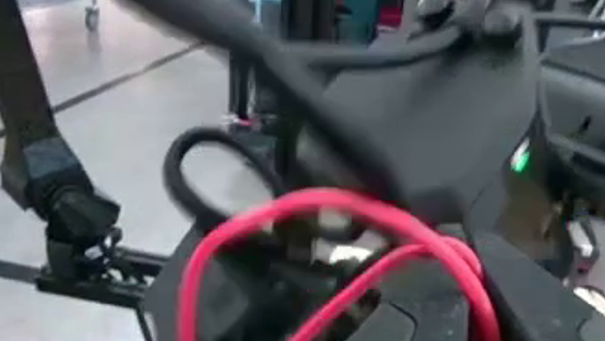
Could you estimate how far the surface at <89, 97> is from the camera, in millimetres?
around 3295 millimetres
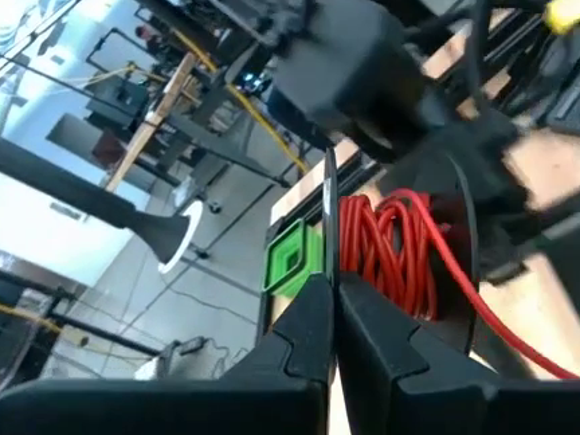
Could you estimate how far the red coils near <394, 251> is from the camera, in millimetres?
around 125 millimetres
